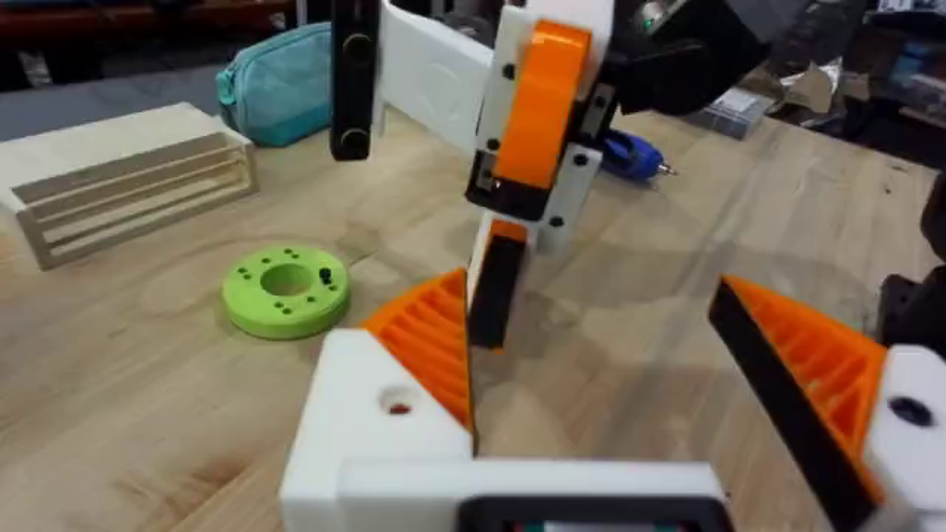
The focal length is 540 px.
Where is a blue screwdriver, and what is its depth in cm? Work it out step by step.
Position in the image: (636, 155)
Opposite edges: (627, 179), (640, 138)
Size in pixels = √((640 − 627)² + (179 − 138)²) = 43 px
Physical size ≈ 4.7 cm
Depth = focal length × physical size ÷ size in pixels = 540 × 4.7 ÷ 43 = 59.0 cm
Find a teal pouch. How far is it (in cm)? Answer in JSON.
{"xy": [280, 82], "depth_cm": 57.8}
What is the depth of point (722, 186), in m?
0.65
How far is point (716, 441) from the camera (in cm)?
35.0
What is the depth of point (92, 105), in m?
1.25
